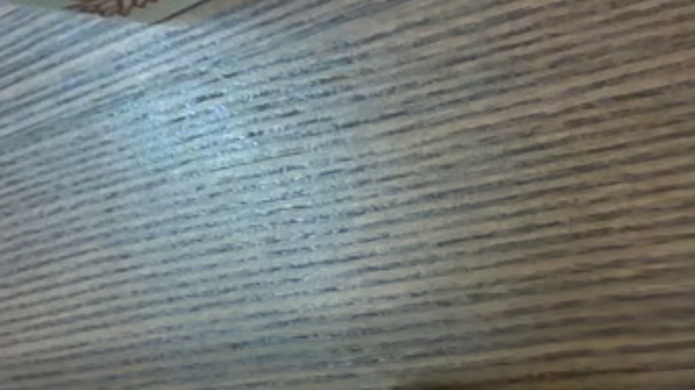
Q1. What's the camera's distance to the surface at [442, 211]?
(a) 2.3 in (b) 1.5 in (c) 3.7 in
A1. (c) 3.7 in

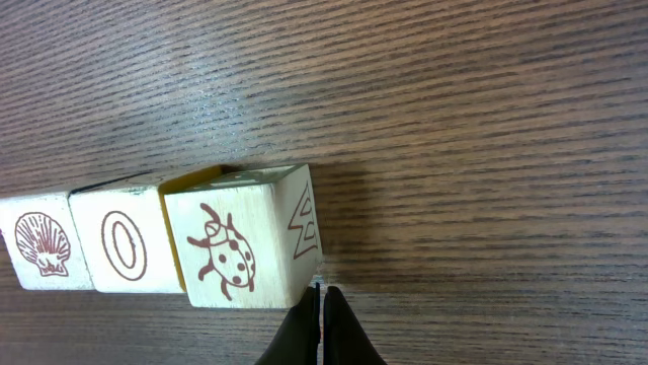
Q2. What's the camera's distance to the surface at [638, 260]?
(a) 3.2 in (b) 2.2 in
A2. (a) 3.2 in

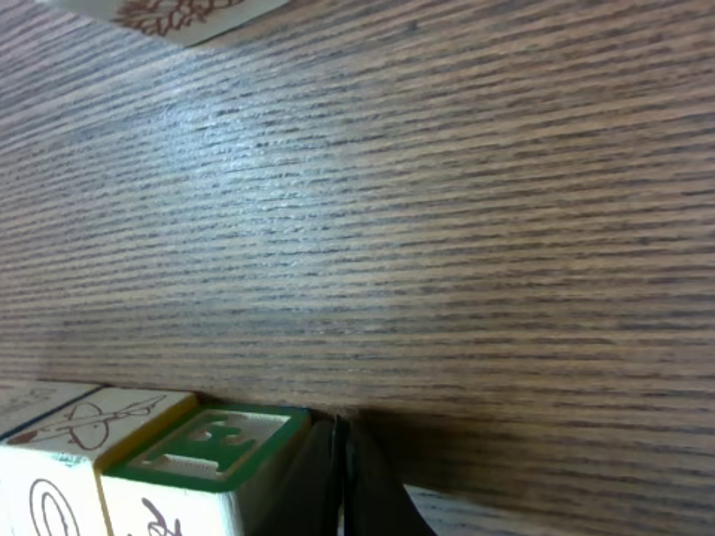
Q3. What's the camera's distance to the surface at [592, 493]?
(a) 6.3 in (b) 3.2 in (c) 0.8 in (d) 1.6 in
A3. (b) 3.2 in

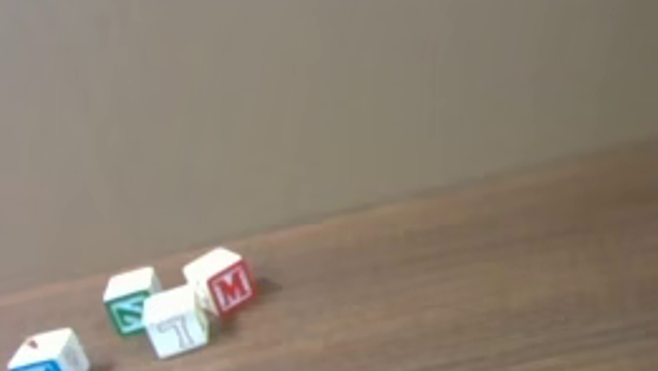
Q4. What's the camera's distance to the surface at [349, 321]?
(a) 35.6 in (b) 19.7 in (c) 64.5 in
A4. (b) 19.7 in

